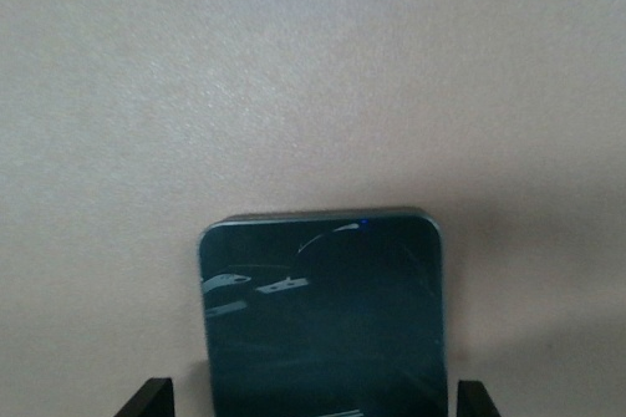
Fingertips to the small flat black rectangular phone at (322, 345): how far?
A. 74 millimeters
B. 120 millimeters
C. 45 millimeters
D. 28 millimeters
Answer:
D
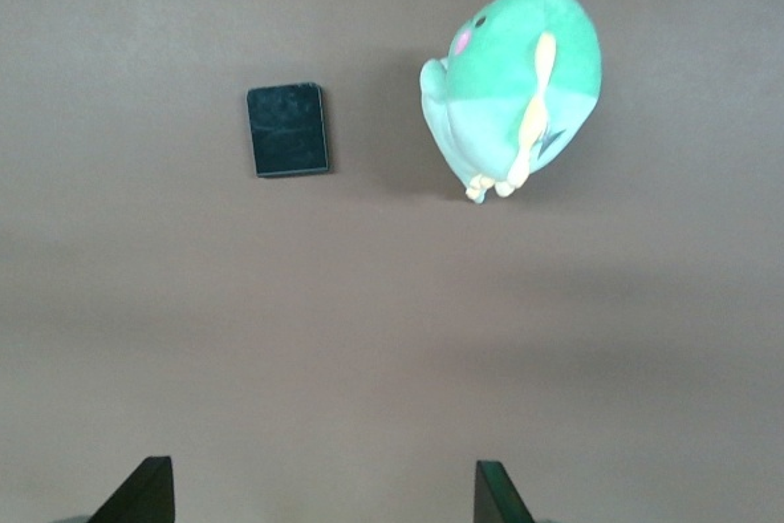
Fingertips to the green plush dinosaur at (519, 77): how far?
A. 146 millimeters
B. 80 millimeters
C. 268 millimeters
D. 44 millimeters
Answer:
C
